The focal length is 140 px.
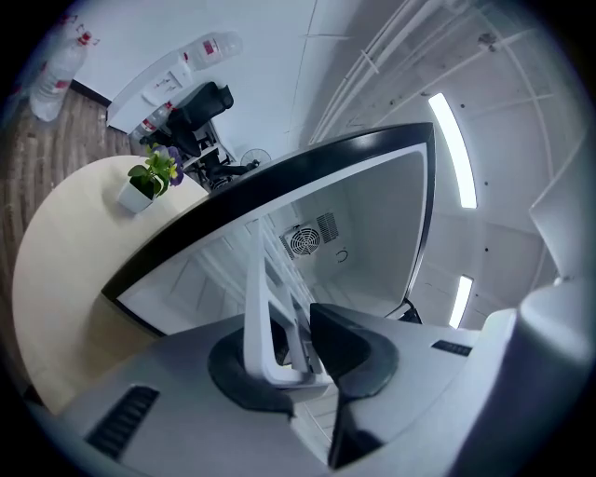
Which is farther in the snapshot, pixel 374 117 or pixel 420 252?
pixel 374 117

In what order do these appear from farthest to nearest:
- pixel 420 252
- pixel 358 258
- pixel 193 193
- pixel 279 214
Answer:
pixel 193 193
pixel 358 258
pixel 279 214
pixel 420 252

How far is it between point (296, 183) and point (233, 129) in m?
2.920

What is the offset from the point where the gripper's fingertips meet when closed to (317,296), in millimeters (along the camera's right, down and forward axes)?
(52, 131, 309)

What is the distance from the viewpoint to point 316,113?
2.611 metres

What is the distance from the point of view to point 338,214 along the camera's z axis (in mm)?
362

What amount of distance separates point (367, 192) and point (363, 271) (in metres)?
0.268

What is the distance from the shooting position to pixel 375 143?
9.5 centimetres

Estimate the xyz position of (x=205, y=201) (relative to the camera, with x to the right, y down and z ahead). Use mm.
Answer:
(-63, -25, 84)

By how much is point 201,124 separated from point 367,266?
227.3 cm

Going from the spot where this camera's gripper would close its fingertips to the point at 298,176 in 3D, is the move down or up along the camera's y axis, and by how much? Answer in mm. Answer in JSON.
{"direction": "up", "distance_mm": 96}

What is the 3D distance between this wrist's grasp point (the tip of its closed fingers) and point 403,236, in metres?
0.205

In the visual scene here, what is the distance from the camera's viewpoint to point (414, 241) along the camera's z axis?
0.612 feet

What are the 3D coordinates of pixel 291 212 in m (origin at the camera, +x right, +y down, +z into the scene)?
(-0.014, -0.060, 0.328)

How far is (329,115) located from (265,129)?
1354 mm

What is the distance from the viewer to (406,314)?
28.1 cm

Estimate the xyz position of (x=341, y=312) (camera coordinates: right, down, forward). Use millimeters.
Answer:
(30, 52, 89)

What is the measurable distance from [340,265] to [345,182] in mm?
273

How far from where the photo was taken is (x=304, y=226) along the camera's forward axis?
35.0cm

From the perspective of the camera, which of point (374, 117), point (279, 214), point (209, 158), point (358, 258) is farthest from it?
point (374, 117)

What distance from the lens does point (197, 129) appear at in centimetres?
134.7

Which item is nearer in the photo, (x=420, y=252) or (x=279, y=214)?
(x=420, y=252)

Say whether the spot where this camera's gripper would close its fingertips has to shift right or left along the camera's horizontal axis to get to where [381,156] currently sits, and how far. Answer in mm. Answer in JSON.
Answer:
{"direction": "right", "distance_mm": 64}

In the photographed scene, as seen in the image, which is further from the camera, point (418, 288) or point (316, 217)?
point (418, 288)

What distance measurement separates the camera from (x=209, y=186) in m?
2.316

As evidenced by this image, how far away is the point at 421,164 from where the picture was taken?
0.122 m

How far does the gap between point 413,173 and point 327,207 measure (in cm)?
22.0
